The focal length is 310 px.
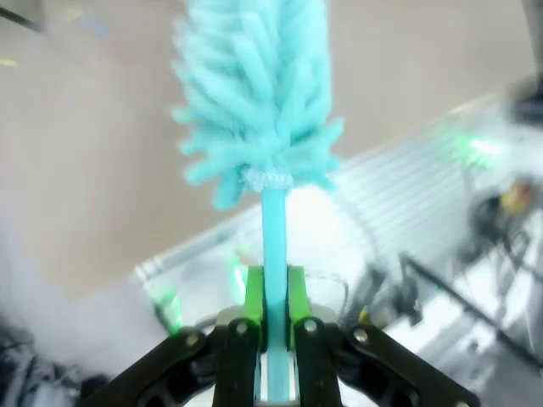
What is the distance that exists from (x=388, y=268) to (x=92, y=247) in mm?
692

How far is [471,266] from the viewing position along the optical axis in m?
0.76

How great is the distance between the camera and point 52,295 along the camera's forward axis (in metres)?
1.17

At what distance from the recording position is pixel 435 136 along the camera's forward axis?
0.68 meters

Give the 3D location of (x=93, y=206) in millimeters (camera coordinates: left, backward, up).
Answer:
(254, -391, 2)

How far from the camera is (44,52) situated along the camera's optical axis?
0.30 meters

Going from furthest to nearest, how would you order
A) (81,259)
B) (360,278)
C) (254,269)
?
(360,278), (81,259), (254,269)

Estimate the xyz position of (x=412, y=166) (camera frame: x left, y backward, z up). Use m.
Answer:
(-0.340, -0.688, 0.100)

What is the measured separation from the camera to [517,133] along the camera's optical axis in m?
0.57

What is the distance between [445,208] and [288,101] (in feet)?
2.68

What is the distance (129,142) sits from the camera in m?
0.38

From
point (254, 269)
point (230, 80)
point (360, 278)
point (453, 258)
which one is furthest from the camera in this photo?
point (453, 258)

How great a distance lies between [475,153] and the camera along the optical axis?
681 mm

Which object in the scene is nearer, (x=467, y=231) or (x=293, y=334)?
(x=293, y=334)

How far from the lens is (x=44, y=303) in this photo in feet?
3.87

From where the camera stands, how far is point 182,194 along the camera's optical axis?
0.42 m

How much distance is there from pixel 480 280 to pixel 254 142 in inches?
38.30

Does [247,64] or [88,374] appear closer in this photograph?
[247,64]

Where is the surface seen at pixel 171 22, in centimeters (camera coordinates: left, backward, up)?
(13.1, -34.0, 24.4)

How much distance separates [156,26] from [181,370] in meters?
0.40

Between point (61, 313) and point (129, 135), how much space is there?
4.415 ft

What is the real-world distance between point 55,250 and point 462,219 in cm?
99.9

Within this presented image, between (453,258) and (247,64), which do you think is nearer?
(247,64)
